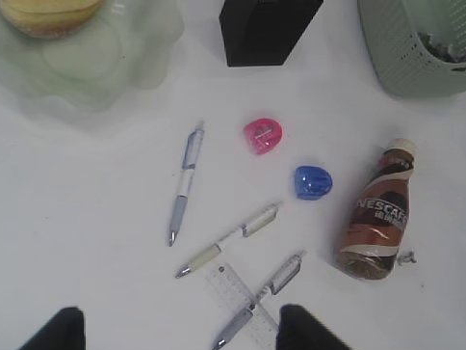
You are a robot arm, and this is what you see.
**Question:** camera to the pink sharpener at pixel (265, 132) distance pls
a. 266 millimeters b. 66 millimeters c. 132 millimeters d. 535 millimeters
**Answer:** d.

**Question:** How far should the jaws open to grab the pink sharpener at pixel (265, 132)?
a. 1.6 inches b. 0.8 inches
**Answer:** a.

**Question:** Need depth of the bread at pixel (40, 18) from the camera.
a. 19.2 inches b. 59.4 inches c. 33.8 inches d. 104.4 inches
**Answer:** a.

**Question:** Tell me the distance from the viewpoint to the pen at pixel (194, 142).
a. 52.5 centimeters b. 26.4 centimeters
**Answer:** a.

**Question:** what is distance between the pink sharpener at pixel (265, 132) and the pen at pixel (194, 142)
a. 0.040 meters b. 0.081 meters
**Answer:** b.

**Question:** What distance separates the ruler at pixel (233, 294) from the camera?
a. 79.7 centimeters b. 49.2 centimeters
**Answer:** b.

